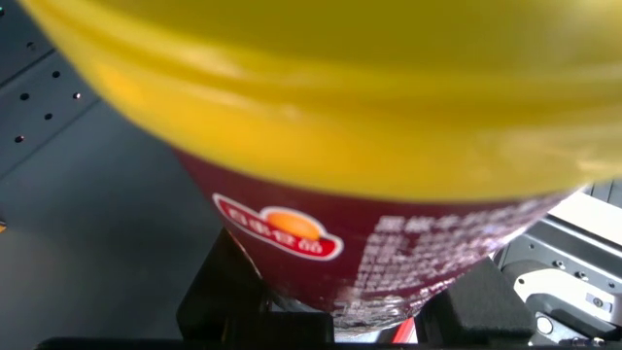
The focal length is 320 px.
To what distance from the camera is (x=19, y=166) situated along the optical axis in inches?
9.12

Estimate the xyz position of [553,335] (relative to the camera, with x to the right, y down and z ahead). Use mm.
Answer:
(280, 181, 360)

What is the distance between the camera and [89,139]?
0.815ft

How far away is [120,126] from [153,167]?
4.6 centimetres

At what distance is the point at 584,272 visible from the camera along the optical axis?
0.39 metres

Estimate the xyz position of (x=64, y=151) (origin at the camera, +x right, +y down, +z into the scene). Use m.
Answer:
(-0.190, -0.021, 0.242)

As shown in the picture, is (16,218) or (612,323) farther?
(612,323)

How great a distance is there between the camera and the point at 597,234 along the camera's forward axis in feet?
1.31

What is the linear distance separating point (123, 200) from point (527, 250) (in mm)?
469

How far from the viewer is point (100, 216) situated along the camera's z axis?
9.01 inches

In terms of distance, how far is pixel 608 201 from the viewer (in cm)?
41.8

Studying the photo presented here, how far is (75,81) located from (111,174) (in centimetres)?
7.7

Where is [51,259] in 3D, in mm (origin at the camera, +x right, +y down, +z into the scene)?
(-176, 55, 213)

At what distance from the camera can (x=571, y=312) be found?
365mm

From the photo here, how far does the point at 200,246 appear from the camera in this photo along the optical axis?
23.5cm

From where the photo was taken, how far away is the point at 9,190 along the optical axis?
0.734 ft

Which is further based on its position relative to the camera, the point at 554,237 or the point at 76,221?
the point at 554,237

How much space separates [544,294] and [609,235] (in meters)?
0.12

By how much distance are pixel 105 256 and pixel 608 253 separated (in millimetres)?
546

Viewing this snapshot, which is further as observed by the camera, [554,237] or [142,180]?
[554,237]

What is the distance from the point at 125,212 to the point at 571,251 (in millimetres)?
513
